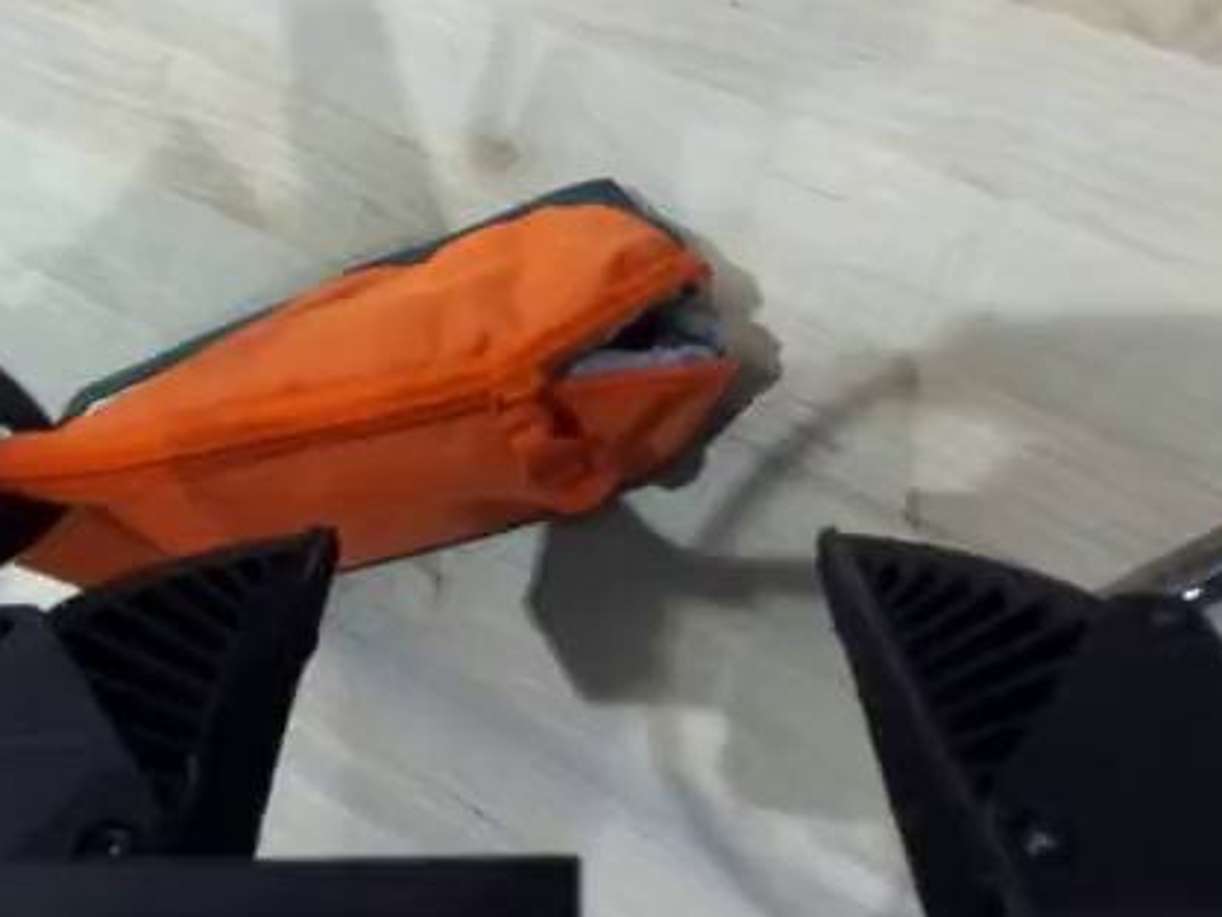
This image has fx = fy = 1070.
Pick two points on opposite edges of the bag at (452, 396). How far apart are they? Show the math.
Real size ≈ 19.4 cm
Edges: (25, 561), (700, 301)
Apparent size = √((700 − 25)² + (561 − 301)²) = 723 px
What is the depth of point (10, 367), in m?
0.39
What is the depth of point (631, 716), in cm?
32.1
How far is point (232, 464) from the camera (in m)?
0.25
